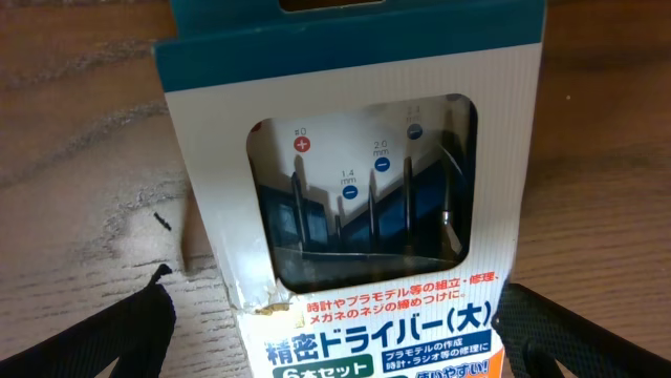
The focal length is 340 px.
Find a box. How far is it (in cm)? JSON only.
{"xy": [352, 108], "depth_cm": 6.9}
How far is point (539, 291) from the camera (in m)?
0.121
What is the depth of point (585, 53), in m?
0.089
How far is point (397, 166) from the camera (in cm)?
8.1
